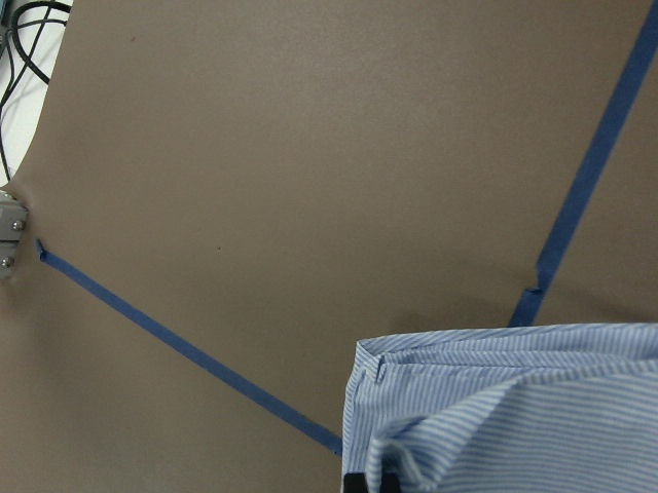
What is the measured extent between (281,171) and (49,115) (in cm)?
23.0

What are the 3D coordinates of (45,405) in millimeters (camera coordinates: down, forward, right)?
(130, 384, -231)

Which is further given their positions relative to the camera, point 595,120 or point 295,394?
point 295,394

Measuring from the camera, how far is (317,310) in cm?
28.2

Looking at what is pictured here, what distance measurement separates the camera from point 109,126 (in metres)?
0.360

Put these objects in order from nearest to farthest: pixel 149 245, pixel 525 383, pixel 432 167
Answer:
pixel 525 383
pixel 432 167
pixel 149 245

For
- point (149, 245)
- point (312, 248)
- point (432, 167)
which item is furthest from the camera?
point (149, 245)

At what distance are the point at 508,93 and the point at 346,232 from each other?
11.1cm

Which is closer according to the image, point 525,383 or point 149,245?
point 525,383

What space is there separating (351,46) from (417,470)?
22.4cm

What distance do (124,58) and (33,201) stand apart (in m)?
0.143

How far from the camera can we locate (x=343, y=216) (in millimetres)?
275

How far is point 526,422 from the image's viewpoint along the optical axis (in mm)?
197

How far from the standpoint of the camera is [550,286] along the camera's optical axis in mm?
229

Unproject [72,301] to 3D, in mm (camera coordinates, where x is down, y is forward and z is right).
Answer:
(44, 372, -202)

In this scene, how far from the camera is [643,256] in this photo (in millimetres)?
212

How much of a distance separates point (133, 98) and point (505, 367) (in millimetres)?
310

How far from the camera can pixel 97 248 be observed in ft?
1.188

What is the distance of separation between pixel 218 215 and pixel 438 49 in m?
0.168

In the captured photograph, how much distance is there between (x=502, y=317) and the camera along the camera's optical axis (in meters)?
0.238

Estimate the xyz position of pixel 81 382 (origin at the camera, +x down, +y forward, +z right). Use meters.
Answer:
(0.106, 0.366, -0.192)

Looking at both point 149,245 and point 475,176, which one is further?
point 149,245

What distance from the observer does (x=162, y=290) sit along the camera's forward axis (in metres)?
0.333
